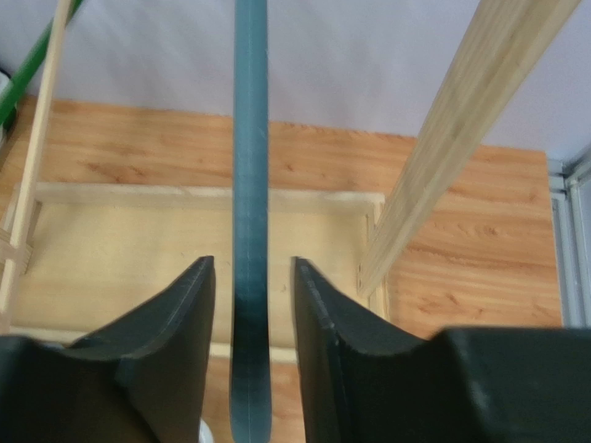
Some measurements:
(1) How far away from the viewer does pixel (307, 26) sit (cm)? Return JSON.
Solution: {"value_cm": 50.4}
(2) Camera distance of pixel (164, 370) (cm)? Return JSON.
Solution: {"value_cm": 7.1}
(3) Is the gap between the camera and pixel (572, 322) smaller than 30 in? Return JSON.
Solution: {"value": true}
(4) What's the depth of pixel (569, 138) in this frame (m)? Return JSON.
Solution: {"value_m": 0.632}
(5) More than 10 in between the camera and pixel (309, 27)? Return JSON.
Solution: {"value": true}
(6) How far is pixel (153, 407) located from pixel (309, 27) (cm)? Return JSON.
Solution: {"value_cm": 52.4}
